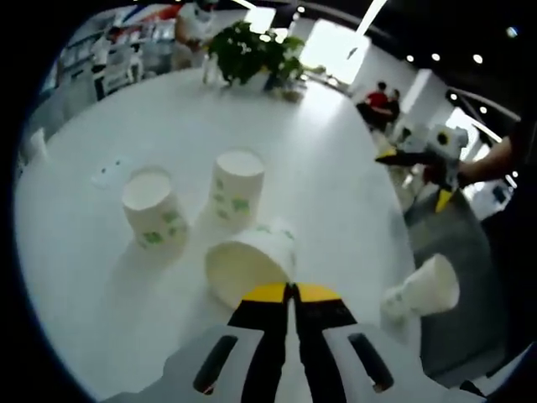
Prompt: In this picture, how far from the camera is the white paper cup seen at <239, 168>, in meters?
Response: 0.165 m

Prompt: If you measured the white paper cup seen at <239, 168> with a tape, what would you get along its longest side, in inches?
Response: 3.6 in

